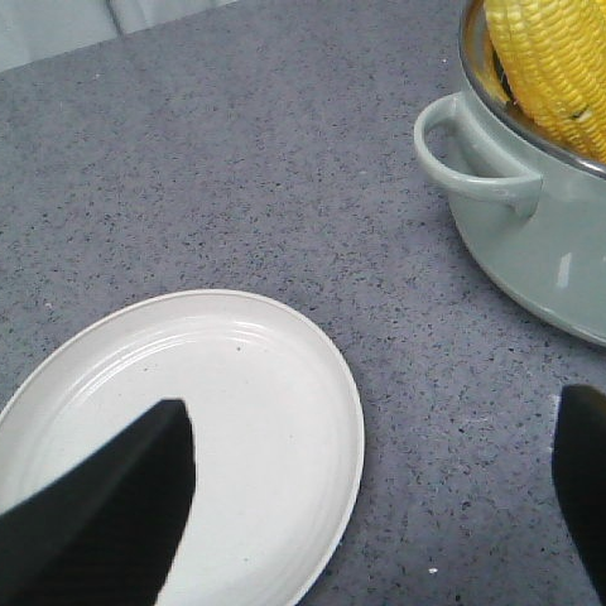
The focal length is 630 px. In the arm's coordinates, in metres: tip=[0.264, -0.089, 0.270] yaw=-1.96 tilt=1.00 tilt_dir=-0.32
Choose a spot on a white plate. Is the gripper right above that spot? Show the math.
White plate: pixel (265, 385)
Where the gripper would land: (409, 605)
Gap right in the picture: about -0.077 m
Gap up in the picture: about 0.111 m
Picture right, in the arm's axes = (cos(yaw), sin(yaw)) = (cos(-1.96), sin(-1.96)) = (-0.379, -0.925)
Picture up, in the arm's axes = (-sin(yaw), cos(yaw)) = (0.925, -0.379)
Move = gap right * picture right + gap up * picture up = -0.077 * (-0.379, -0.925) + 0.111 * (0.925, -0.379) = (0.132, 0.029) m
New position = tip + move = (0.264, -0.089) + (0.132, 0.029) = (0.396, -0.060) m
Length of the move = sqrt(0.132^2 + 0.029^2) = 0.135 m
Lined up (within 0.02 m)? 0.135 >= 0.02, so no
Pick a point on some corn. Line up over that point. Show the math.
Corn: pixel (562, 62)
Where the gripper would land: (409, 605)
Gap right in the picture: about 0.075 m
Gap up in the picture: about 0.177 m
Picture right, in the arm's axes = (cos(yaw), sin(yaw)) = (cos(-1.96), sin(-1.96)) = (-0.379, -0.925)
Picture up, in the arm's axes = (-sin(yaw), cos(yaw)) = (0.925, -0.379)
Move = gap right * picture right + gap up * picture up = 0.075 * (-0.379, -0.925) + 0.177 * (0.925, -0.379) = (0.135, -0.136) m
New position = tip + move = (0.264, -0.089) + (0.135, -0.136) = (0.399, -0.225) m
Length of the move = sqrt(0.135^2 + (-0.136)^2) = 0.192 m
Lined up before moving (within 0.02 m)? 0.192 >= 0.02, so no
